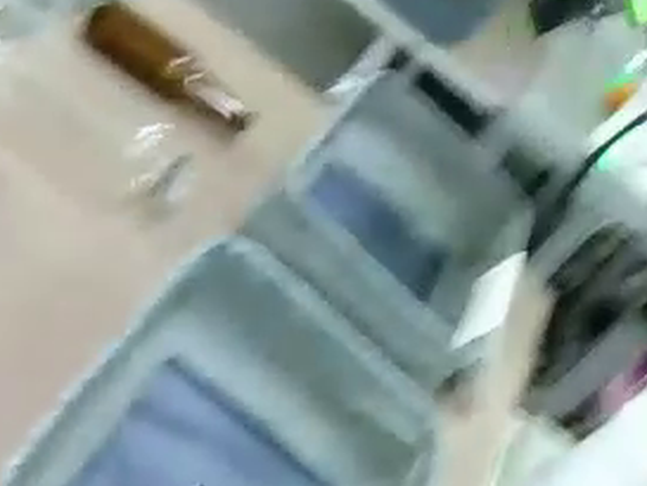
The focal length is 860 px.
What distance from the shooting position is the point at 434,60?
1.816m

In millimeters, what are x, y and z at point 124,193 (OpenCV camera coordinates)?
(-172, -44, 729)

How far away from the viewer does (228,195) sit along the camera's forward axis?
801mm

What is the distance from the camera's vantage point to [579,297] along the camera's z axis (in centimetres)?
210.4

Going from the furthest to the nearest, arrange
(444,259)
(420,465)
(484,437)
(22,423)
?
(444,259), (484,437), (420,465), (22,423)

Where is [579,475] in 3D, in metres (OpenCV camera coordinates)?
(0.273, 0.247, 0.868)

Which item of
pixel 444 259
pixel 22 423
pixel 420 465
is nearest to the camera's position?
pixel 22 423

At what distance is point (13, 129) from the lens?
2.327ft

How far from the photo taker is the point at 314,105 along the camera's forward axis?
3.300ft

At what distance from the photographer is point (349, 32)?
3.388 meters

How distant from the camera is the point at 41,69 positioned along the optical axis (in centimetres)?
78.3

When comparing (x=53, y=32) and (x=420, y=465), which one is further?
(x=53, y=32)

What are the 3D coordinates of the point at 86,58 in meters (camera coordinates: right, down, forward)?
(-0.239, -0.187, 0.834)

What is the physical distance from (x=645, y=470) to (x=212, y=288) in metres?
0.500

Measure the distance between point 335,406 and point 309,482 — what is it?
5.9cm

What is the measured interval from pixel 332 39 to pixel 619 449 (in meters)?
2.648

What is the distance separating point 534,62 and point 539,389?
82.5 cm

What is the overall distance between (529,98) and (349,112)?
1072 mm

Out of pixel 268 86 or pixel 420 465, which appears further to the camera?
pixel 268 86

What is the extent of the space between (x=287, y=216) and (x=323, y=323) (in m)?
0.110

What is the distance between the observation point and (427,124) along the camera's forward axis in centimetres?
89.3

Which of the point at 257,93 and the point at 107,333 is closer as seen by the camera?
the point at 107,333

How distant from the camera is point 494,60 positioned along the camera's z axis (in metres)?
1.923
